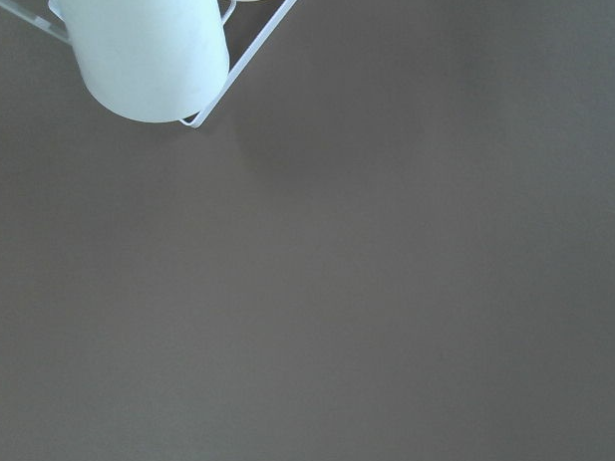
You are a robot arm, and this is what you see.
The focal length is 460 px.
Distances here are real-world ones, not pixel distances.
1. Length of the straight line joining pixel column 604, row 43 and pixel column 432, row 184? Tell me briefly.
They're about 14.1 cm apart.
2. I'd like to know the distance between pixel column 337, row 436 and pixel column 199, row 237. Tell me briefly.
I get 17.4 cm.
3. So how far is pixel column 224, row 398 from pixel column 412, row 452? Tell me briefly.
They're about 14.0 cm apart.
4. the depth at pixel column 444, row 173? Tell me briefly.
The depth is 31.5 cm.
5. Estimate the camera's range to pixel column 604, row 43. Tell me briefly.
Around 29.9 cm.
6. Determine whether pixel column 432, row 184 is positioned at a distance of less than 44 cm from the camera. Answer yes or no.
Yes.
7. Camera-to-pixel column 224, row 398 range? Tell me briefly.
The depth is 33.8 cm.
